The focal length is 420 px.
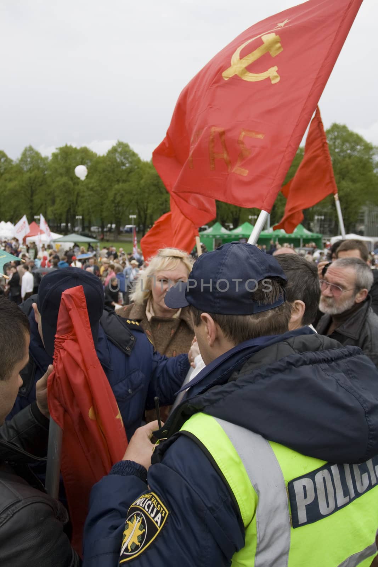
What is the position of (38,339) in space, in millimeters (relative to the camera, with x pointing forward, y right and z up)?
(2139, -761, -284)

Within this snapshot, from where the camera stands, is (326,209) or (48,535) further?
(326,209)

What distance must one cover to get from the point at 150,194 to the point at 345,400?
50392 mm

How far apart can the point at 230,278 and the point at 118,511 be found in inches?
31.3

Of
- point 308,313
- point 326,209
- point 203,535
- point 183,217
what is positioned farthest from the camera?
point 326,209

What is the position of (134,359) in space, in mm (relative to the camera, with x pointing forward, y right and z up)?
(2209, -283, -397)

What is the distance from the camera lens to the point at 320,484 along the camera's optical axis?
116 cm

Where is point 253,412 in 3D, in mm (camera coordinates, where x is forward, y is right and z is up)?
(1108, 169, -337)

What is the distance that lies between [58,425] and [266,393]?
100 cm

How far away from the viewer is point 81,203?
51.7 m

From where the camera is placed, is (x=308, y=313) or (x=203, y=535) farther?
(x=308, y=313)

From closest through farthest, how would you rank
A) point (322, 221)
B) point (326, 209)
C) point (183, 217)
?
point (183, 217) → point (326, 209) → point (322, 221)

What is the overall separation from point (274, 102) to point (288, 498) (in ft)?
9.72

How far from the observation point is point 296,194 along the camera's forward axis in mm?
5574

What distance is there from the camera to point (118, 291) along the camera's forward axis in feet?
38.0

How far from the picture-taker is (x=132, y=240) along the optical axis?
57125 millimetres

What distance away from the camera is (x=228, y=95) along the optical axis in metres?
3.45

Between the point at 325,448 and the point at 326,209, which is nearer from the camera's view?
the point at 325,448

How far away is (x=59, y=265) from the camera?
1290 centimetres

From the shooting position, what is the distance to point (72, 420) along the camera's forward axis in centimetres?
174

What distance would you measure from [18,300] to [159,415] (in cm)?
1220

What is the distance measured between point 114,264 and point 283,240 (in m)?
28.2

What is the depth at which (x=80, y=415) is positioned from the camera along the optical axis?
1.76m
